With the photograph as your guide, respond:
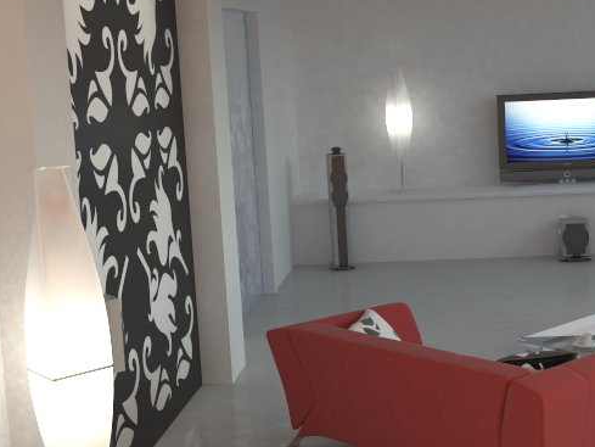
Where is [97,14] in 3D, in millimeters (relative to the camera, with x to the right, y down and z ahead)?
(-989, -1045, 5462)

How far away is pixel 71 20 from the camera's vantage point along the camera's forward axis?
5.11 meters

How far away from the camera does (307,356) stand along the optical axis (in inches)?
217

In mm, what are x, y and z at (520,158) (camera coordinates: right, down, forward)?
(2227, -642, 10642)

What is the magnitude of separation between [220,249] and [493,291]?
3.01 meters

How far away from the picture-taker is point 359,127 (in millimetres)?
11094

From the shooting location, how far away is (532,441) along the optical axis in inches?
177

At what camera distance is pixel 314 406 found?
18.4ft

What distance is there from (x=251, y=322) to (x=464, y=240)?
274 cm

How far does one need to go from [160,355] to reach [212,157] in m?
1.34

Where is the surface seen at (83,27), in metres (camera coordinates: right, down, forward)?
(-1.02, -0.94, 5.26)

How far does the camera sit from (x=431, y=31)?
35.4 feet

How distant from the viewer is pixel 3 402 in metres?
4.34

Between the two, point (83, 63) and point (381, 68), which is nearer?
point (83, 63)

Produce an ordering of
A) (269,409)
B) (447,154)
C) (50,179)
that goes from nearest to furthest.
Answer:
(50,179)
(269,409)
(447,154)

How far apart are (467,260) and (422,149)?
1.30m

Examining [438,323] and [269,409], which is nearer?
[269,409]

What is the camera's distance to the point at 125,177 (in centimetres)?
582

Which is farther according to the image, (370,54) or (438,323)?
(370,54)

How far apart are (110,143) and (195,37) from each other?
150 centimetres

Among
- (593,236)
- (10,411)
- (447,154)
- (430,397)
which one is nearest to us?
(10,411)

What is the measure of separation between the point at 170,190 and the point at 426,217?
14.4 ft

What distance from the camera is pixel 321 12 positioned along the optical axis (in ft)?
35.9
